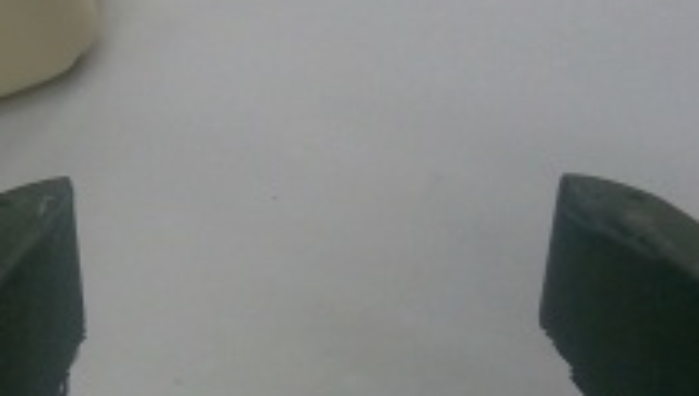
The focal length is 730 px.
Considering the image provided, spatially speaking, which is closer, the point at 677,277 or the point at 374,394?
the point at 677,277

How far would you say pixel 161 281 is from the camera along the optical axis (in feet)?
0.598

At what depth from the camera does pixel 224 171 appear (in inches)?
7.95

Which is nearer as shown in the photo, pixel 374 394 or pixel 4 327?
pixel 4 327

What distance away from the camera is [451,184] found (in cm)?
19.1

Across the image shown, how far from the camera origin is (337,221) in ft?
0.617

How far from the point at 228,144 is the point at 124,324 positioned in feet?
0.200

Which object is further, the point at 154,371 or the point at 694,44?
the point at 694,44

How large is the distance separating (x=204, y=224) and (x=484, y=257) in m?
0.072

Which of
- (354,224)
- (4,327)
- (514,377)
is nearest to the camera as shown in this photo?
(4,327)

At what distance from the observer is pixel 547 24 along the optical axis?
0.221 m

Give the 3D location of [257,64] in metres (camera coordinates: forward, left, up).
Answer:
(0.226, 0.029, 0.041)

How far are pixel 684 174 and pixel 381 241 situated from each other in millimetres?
74

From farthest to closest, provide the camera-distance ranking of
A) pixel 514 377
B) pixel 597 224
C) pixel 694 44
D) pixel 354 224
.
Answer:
1. pixel 694 44
2. pixel 354 224
3. pixel 514 377
4. pixel 597 224

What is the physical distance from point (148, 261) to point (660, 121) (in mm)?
137

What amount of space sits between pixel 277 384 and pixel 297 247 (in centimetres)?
3.7

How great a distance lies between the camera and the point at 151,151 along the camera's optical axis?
210mm

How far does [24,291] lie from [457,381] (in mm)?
105

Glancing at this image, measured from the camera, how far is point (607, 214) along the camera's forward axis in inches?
3.61

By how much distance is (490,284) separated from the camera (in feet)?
0.566

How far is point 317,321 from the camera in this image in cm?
17.1

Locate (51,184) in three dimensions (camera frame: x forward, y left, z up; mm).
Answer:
(95, 41, 2)

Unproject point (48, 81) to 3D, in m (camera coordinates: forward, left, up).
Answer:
(0.234, 0.101, 0.039)
